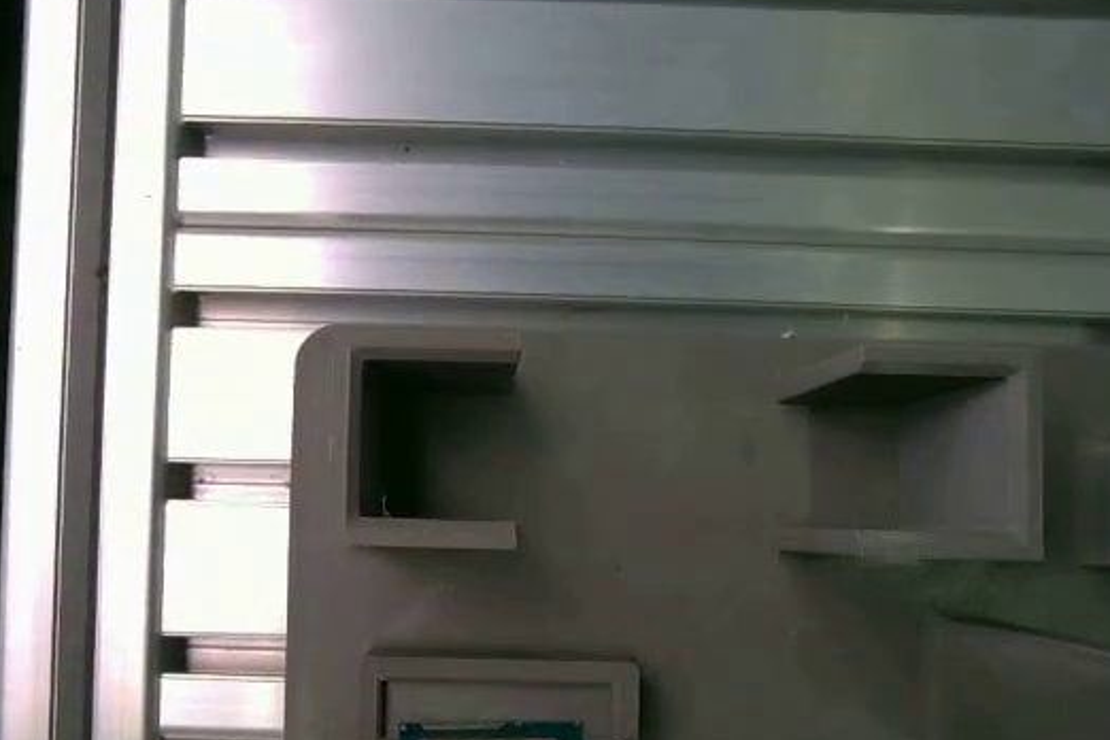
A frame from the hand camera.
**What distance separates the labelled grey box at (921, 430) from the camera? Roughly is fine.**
Somewhere near 18cm.

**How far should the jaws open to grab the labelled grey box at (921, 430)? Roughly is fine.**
Approximately 5cm.

